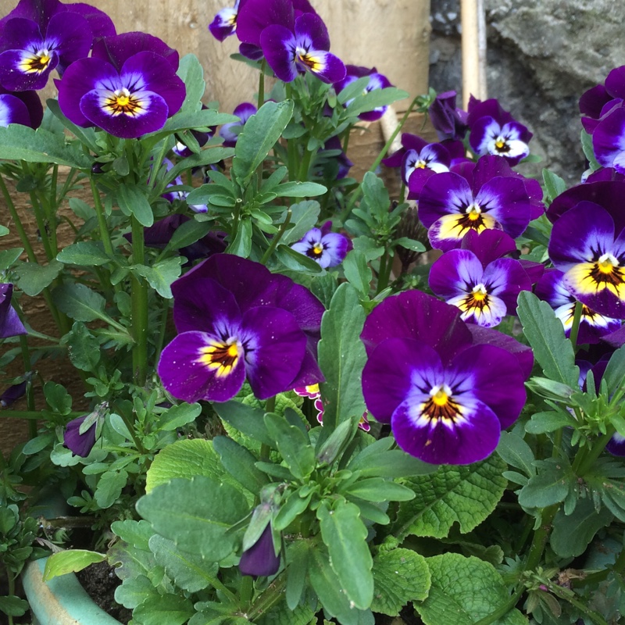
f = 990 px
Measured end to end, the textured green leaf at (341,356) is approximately 3 centimeters.
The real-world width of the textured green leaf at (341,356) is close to 1 centimeter.
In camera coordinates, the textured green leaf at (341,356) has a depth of 24 centimeters.
